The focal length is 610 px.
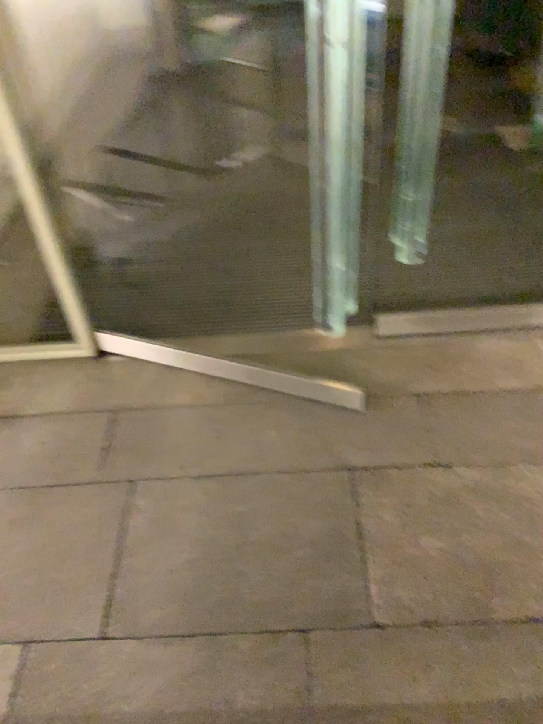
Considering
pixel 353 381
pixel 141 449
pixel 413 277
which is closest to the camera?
pixel 141 449

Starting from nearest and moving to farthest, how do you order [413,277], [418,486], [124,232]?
1. [418,486]
2. [413,277]
3. [124,232]

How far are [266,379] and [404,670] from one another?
1164 mm

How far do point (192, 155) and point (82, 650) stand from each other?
3.47 m

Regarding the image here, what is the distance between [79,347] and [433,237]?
6.30ft

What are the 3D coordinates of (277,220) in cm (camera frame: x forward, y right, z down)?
(351, 4, -78)

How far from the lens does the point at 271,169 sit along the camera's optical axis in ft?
13.3

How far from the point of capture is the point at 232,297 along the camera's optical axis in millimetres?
2990

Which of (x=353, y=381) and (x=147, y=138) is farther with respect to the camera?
(x=147, y=138)

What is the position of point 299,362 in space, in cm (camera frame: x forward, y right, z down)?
(256, 12, 3)

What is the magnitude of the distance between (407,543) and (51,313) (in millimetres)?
2012

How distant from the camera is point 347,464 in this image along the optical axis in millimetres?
2145

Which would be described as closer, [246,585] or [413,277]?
[246,585]

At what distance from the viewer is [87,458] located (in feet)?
7.34

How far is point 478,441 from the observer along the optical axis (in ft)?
7.15

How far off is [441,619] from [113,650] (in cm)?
92

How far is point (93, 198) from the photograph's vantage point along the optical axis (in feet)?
12.8

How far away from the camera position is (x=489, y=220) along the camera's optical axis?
132 inches

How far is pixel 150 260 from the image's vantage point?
3297mm

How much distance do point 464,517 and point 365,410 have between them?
22.2 inches

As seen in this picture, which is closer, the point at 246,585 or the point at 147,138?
the point at 246,585

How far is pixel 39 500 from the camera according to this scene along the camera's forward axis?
2100 millimetres

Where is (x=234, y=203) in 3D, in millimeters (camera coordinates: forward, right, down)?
(3711, -218, -924)
